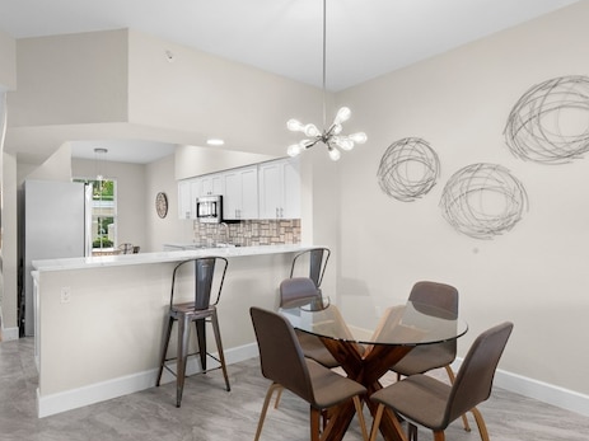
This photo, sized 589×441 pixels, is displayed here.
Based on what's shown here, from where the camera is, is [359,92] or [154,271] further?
[359,92]

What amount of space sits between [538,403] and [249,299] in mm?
2450

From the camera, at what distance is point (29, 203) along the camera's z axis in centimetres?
426

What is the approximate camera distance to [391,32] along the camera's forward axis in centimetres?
309

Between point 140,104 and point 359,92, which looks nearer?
point 140,104

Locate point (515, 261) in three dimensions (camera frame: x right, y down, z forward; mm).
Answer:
(1722, 320, 3130)

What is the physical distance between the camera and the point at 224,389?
9.85 ft

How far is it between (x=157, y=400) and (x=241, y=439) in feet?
2.76

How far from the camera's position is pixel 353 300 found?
2925 mm

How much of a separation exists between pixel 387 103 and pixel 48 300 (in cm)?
349

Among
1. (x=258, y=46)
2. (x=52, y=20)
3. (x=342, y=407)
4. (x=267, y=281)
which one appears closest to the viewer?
(x=342, y=407)

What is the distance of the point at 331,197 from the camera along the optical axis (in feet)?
14.4

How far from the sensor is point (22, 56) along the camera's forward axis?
2.85 m

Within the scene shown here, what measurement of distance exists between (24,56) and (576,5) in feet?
13.5

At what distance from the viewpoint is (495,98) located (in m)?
3.20

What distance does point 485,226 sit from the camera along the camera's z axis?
3275 mm

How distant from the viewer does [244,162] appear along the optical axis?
5443 mm

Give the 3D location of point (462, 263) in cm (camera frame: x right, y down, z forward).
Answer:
(144, 38, 342)

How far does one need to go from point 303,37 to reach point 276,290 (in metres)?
2.41

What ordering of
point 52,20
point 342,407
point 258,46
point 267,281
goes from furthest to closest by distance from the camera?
point 267,281
point 258,46
point 52,20
point 342,407

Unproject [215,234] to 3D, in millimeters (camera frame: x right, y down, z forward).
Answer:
(-1450, 255, 6791)

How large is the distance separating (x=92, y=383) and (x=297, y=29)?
314cm

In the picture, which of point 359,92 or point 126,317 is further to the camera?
point 359,92
